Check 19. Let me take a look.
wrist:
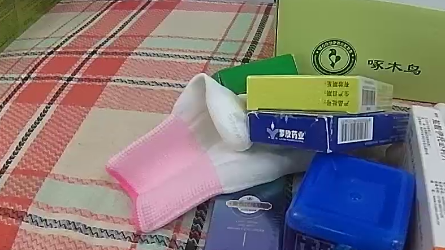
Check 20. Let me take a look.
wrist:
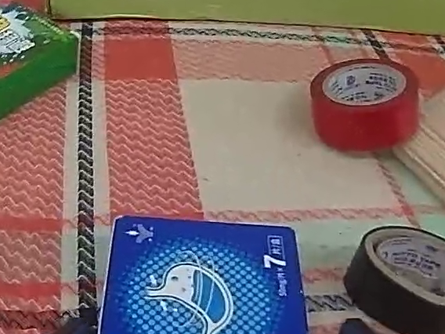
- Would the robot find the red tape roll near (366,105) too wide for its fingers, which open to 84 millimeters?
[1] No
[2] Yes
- 1
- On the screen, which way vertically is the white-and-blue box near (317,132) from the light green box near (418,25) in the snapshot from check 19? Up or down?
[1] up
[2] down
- 2
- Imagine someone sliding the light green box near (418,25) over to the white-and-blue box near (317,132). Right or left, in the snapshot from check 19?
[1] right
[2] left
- 2
